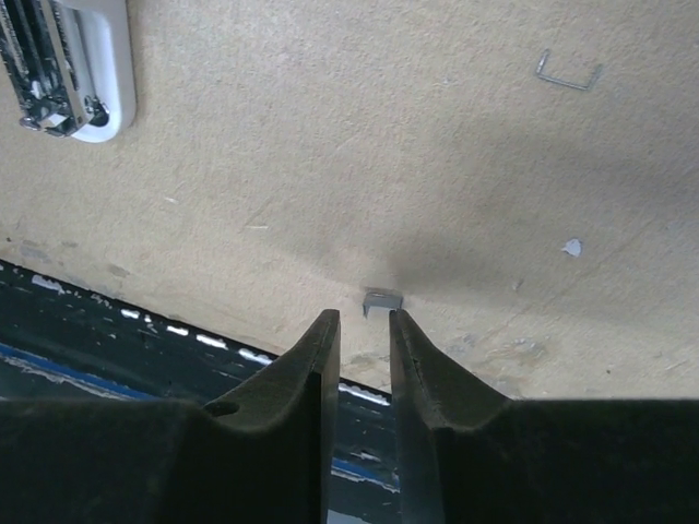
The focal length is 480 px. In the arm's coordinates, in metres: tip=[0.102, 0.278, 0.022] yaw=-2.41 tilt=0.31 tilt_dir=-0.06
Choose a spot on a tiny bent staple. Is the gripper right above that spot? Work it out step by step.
Tiny bent staple: pixel (596, 73)
Where the gripper would land: (374, 286)
Gap right in the picture ≈ 0.051 m
Gap up in the picture ≈ 0.073 m
Picture right, in the arm's axes = (cos(yaw), sin(yaw)) = (cos(-2.41), sin(-2.41)) = (-0.744, -0.668)
Picture up, in the arm's axes = (-sin(yaw), cos(yaw)) = (0.668, -0.744)
Move = gap right × picture right + gap up × picture up = 0.051 × (-0.744, -0.668) + 0.073 × (0.668, -0.744) = (0.011, -0.088) m
Goal = tip + move = (0.102, 0.278) + (0.011, -0.088) = (0.113, 0.190) m
Length of the move = √(0.011² + (-0.088)²) = 0.089 m
Lined up (within 0.02 m)? 0.089 ≥ 0.02, so no
